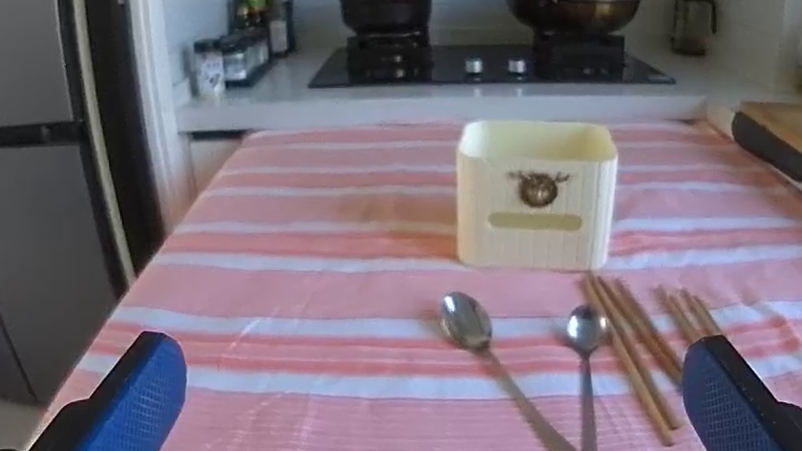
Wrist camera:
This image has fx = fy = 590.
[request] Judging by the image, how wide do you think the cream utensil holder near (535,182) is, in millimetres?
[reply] 157 millimetres.
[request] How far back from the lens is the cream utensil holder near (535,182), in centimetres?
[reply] 57.4 centimetres.
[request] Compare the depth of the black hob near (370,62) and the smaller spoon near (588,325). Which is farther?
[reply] The black hob.
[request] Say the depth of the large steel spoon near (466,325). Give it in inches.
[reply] 19.8 inches.
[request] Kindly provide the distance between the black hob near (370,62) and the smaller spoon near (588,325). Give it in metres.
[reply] 0.906 metres.
